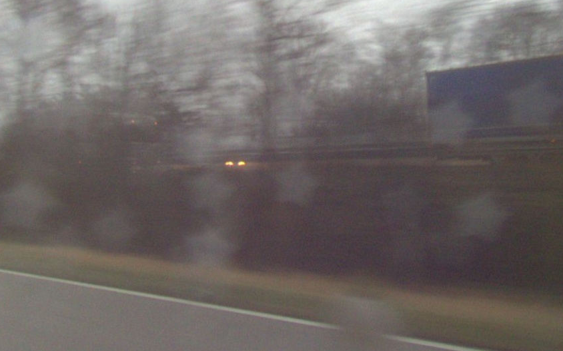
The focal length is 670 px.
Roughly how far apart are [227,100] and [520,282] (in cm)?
767

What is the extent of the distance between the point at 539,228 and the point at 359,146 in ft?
16.4

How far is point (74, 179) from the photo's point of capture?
17.1m

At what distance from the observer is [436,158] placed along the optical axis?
39.5ft

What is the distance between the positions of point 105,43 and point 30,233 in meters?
7.38

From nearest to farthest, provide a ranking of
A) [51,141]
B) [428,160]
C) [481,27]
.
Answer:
[481,27], [428,160], [51,141]

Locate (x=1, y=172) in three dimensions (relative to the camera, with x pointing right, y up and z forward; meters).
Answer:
(-8.75, 0.10, 20.35)

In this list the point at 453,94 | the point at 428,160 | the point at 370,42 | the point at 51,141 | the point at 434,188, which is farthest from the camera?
the point at 453,94

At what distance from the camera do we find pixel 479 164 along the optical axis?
11.3 meters

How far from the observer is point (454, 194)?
11.0 metres

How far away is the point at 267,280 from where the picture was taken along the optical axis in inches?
664

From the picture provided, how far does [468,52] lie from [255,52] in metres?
5.38

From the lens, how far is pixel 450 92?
27.0m

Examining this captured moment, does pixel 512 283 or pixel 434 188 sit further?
pixel 434 188

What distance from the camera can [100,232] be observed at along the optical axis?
15954 mm

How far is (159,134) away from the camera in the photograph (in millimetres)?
15038

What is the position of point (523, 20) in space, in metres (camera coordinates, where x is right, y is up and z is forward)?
(4.01, 2.51, 11.24)

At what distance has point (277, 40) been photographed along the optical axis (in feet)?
52.4

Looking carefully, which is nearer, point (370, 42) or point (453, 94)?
point (370, 42)

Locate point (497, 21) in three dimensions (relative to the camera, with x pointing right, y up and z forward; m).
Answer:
(3.73, 2.59, 11.66)

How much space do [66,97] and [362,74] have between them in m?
10.4

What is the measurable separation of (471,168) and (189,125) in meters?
7.64

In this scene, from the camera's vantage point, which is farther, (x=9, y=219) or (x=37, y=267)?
(x=9, y=219)
